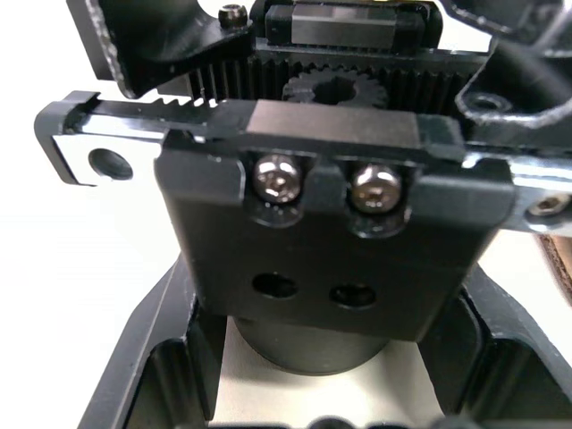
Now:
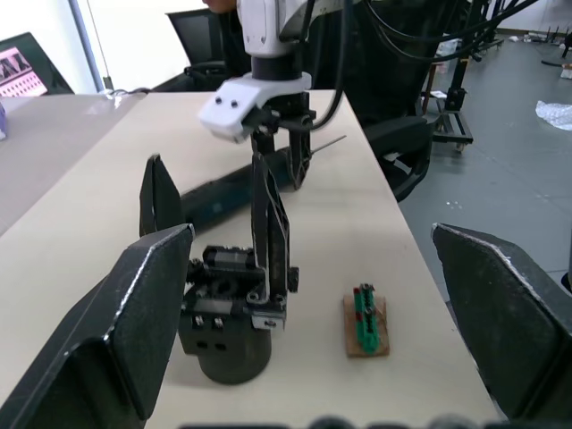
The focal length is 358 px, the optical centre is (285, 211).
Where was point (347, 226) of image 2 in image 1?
hidden
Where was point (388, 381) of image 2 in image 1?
out of view
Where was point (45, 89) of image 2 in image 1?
out of view
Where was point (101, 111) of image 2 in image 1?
out of view
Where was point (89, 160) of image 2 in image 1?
out of view
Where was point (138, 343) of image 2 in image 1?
on the gripper
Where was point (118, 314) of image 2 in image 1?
on the gripper
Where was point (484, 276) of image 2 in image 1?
on the gripper
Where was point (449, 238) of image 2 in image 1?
on the gripper
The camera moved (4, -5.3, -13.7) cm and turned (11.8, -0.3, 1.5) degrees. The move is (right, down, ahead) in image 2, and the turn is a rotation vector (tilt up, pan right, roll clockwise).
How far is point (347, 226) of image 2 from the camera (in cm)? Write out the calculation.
Same point in image 1: hidden, so can't triangulate
Estimated depth ≈ 34.1 cm
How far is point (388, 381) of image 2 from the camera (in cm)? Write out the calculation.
Same point in image 1: out of view, so can't triangulate
Estimated depth ≈ 21.2 cm
